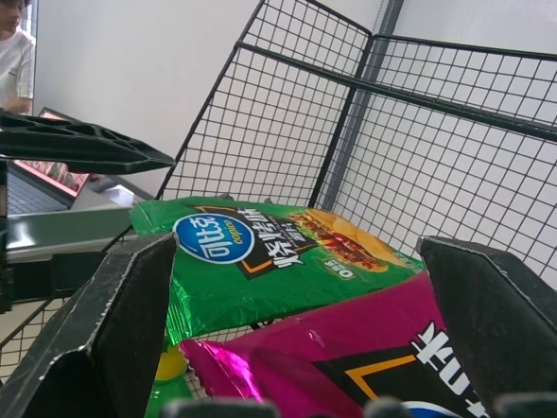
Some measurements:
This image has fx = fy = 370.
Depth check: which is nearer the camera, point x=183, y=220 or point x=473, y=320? point x=473, y=320
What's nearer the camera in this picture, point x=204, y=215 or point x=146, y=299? point x=146, y=299
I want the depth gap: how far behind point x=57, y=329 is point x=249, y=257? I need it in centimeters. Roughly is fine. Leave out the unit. 12
